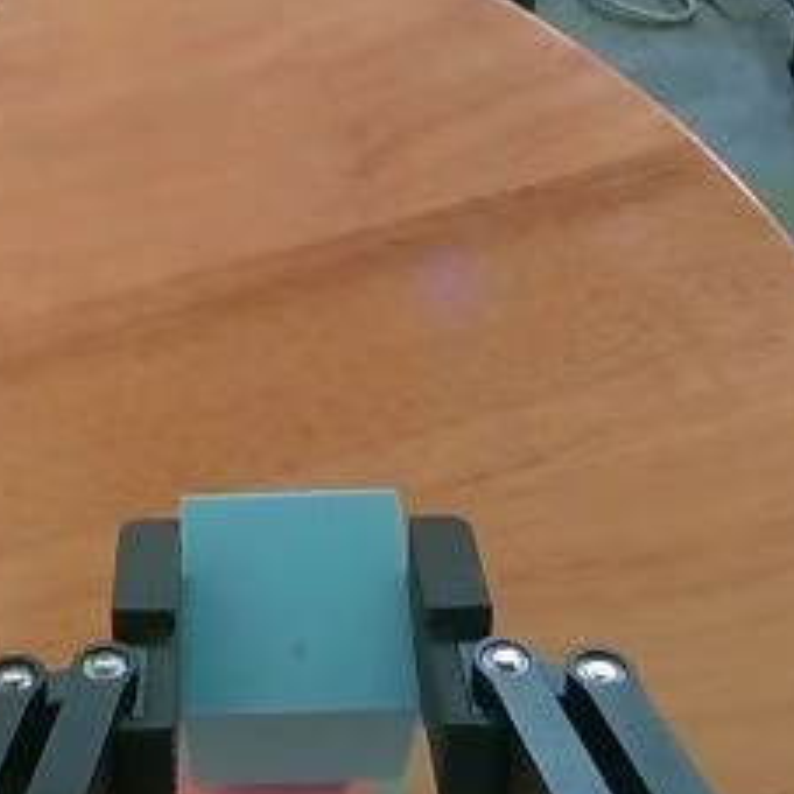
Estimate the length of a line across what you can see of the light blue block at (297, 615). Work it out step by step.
True size ≈ 3.7 cm
Edges: (293, 496), (303, 782)
Size in pixels = √((303 − 293)² + (782 − 496)²) = 286 px
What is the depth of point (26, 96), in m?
0.389
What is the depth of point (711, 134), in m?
1.360
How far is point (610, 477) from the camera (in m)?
0.288
